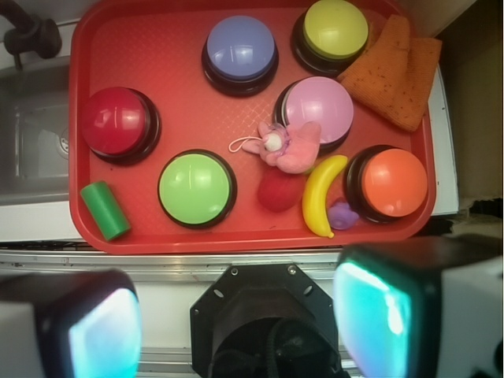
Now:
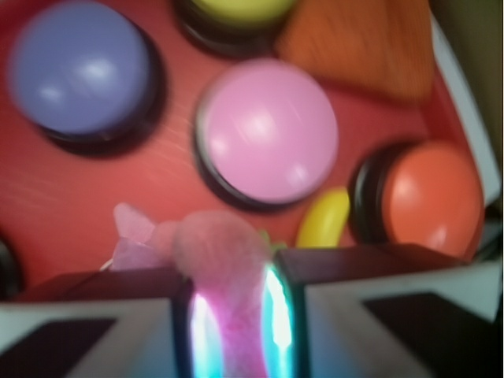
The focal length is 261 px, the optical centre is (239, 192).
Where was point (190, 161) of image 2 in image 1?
[271, 115]
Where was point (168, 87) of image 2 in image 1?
[275, 75]
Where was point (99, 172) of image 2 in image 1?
[224, 103]
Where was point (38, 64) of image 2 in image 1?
[225, 40]
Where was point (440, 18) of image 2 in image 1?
[450, 93]
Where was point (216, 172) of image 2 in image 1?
[286, 119]
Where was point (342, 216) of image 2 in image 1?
[340, 170]
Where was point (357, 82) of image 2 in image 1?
[375, 107]
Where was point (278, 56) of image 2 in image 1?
[337, 79]
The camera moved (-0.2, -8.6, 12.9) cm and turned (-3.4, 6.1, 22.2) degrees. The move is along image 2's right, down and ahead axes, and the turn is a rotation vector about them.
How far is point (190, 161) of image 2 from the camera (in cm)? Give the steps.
In image 1: (271, 115)
Lens distortion: small
Without the rotation = (271, 115) rotated by (3.4, -6.1, -22.2) degrees = (209, 97)
Disparity in y = 97 − 161 = -64 px
Pixels from centre = 97 − 192 = -95 px
Depth = (focal length × move down − pixels from centre × move ahead) / disparity = (261 × (-8.6) − (-95) × 12.9) / (-64) = (-2244.6 − (-1225.5)) / (-64) = -1019.1 / (-64) = 15.9 cm
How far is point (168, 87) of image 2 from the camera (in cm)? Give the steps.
In image 1: (275, 75)
Lens distortion: small
Without the rotation = (275, 75) rotated by (3.4, -6.1, -22.2) degrees = (197, 56)
Disparity in y = 56 − 87 = -31 px
Pixels from centre = 56 − 192 = -136 px
Depth = (focal length × move down − pixels from centre × move ahead) / disparity = (261 × (-8.6) − (-136) × 12.9) / (-31) = (-2244.6 − (-1754.4)) / (-31) = -490.2 / (-31) = 15.8 cm
